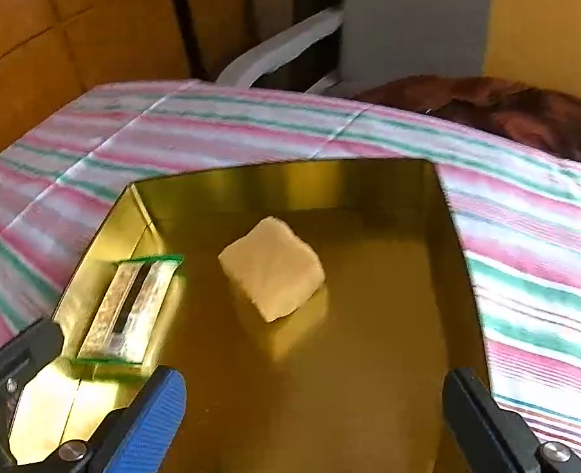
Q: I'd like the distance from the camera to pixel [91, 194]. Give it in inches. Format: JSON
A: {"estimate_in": 17.4}
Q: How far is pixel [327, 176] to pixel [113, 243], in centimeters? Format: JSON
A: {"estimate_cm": 19.3}
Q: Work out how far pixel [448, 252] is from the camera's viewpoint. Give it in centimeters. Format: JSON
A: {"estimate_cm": 25.6}
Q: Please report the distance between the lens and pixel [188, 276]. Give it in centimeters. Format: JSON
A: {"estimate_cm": 32.1}
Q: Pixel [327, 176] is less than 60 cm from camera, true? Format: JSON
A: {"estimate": true}
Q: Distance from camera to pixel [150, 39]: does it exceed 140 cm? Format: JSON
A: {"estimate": false}
